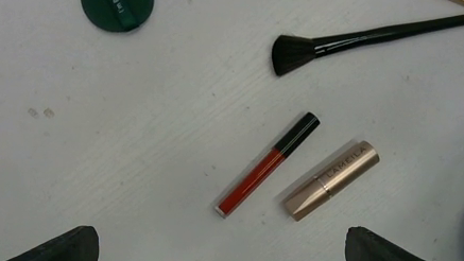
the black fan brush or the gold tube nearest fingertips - The gold tube.
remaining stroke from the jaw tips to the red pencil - 132 millimetres.
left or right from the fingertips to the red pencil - Right.
